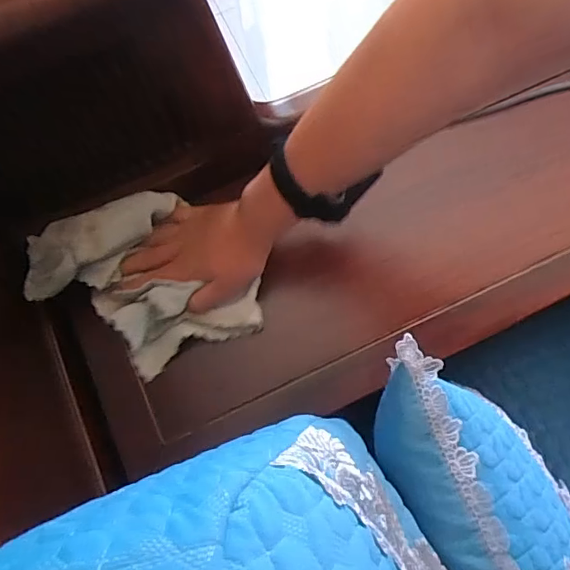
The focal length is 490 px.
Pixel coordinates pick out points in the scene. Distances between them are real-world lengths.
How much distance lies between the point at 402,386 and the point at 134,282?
0.30m

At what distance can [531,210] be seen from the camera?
542 millimetres

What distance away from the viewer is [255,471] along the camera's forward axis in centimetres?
22.6

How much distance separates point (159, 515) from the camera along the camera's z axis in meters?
0.20

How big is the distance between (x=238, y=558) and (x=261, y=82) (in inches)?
88.51

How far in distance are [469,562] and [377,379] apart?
6.80 inches

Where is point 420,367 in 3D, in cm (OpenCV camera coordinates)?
(11.4, 6.9, 41.1)

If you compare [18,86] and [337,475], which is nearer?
[337,475]

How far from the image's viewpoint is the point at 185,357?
1.653ft

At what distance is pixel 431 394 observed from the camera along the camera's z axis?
0.41 m

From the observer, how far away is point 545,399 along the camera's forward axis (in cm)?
67.0

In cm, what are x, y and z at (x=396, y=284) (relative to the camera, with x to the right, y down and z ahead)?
(12.0, 0.0, 52.8)

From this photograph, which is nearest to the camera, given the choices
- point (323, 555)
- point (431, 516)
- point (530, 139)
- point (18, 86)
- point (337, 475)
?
point (323, 555)

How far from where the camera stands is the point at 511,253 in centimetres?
52.7

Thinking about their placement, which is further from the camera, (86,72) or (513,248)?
(513,248)

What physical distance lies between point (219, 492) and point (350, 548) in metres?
0.07

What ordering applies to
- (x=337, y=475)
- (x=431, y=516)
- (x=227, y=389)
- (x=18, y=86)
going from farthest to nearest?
1. (x=227, y=389)
2. (x=431, y=516)
3. (x=18, y=86)
4. (x=337, y=475)

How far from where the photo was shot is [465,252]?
1.741 feet

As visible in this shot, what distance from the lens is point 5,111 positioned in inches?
14.85

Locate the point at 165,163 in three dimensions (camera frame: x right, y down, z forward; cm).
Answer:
(-12.5, -12.6, 50.9)

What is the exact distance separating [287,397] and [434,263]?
214 mm

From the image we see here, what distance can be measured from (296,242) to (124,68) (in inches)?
9.72
